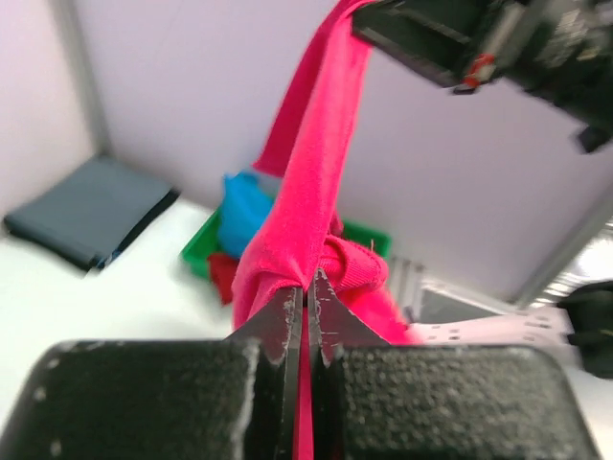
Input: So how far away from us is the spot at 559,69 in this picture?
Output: ~24 cm
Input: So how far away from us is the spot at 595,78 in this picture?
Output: ~24 cm
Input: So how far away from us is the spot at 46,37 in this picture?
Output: ~69 cm
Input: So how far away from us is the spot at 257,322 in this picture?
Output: ~9 cm
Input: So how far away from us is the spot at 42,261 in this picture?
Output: ~71 cm
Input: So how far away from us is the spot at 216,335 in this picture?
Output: ~65 cm
